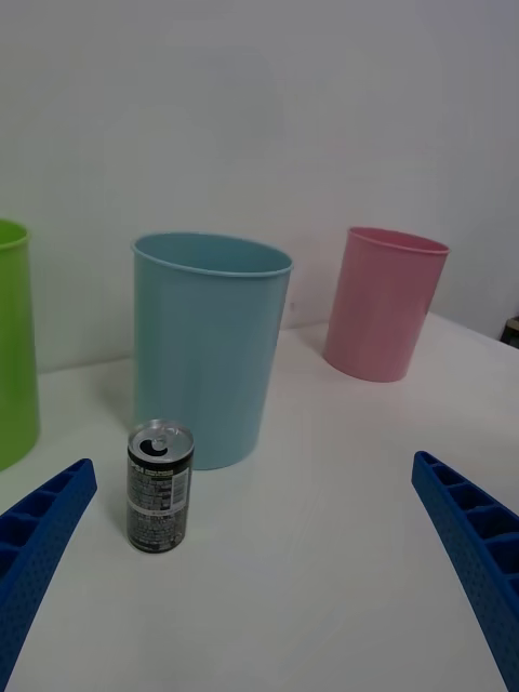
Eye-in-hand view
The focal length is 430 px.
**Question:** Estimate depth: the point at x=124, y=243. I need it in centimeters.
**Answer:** 58.2 cm

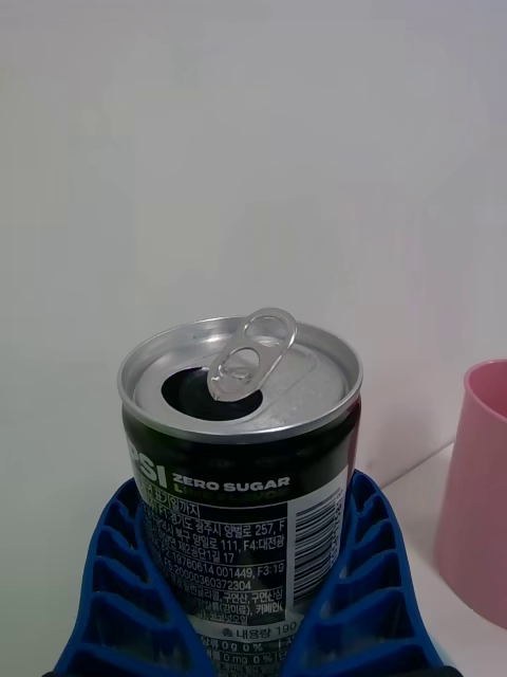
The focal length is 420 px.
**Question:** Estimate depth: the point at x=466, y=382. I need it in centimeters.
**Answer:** 40.3 cm

